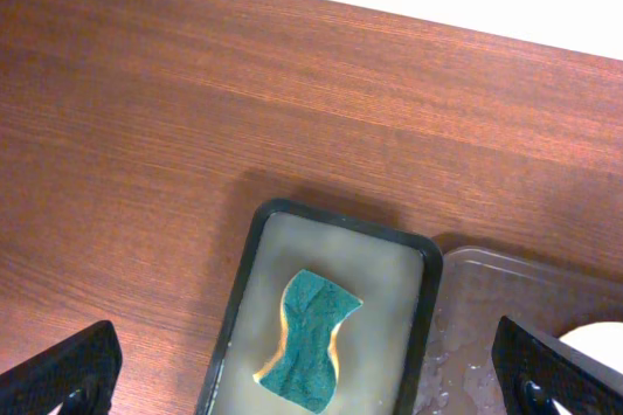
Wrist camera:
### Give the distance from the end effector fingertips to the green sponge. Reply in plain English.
Measured at the fingertips, my distance to the green sponge is 28.1cm.

